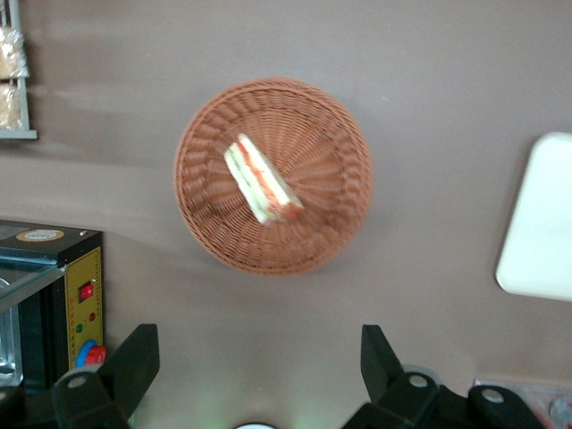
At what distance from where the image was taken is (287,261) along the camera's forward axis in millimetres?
555

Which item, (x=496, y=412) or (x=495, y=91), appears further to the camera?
(x=495, y=91)

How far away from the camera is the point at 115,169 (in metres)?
0.564

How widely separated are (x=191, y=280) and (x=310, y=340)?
0.787 feet

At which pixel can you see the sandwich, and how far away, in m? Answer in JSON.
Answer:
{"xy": [261, 179], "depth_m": 0.466}

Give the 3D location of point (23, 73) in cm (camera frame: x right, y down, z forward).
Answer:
(-38.2, -21.0, 49.8)

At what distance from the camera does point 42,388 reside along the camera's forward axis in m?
0.520

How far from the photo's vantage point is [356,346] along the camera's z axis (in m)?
0.632

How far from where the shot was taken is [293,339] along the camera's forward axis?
631 mm

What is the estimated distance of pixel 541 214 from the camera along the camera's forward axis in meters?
0.565

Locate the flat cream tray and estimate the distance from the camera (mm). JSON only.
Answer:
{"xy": [541, 215], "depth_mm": 565}

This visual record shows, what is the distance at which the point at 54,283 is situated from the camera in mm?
475

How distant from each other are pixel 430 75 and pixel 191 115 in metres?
0.371

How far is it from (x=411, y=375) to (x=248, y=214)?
47.2cm

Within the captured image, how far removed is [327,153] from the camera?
0.538m

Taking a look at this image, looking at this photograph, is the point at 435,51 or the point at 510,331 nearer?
the point at 435,51

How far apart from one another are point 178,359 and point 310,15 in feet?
2.055

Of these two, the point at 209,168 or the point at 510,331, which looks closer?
the point at 209,168

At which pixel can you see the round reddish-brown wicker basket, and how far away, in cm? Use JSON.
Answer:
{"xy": [335, 228], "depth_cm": 54.6}

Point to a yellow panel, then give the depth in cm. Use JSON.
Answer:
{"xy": [81, 299], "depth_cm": 53.7}

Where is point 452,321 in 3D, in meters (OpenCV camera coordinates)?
(0.293, 0.183, 0.616)
